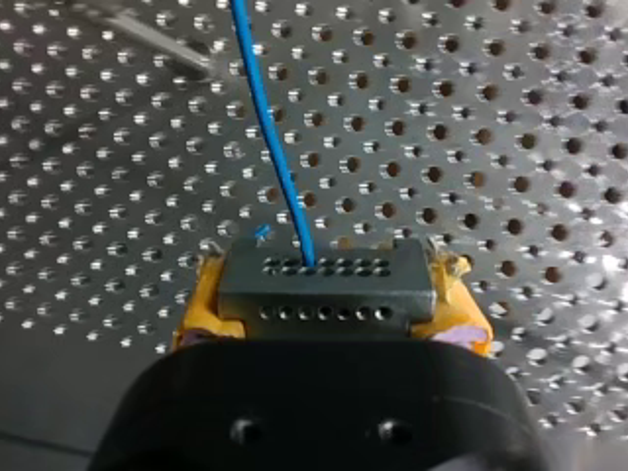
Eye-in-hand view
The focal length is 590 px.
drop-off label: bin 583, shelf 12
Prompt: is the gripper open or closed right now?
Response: closed around a grey block

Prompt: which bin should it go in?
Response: it should go in bin 583.

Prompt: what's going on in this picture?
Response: a gripper with yellow-orange fingers is holding a dark grey block with rows of small holes and a blue cable sticking out of it, above a shiny metal surface full of holes.

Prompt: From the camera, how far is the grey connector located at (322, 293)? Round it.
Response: That's 11 cm.

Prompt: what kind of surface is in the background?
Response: it's a shiny metal sheet covered in small round holes.

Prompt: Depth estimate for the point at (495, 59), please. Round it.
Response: Maybe 27 cm.

